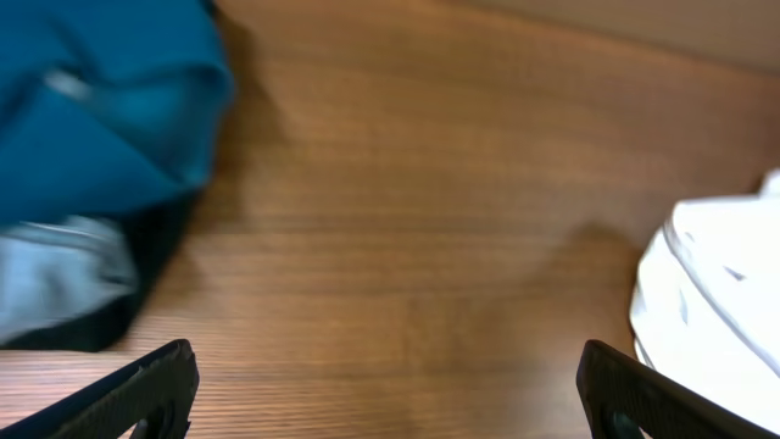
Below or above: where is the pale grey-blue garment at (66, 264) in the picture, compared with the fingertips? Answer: Above.
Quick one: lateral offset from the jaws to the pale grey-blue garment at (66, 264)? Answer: Left by 0.135 metres.
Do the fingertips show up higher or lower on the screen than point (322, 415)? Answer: Higher.
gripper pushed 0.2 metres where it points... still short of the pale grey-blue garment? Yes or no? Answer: No.
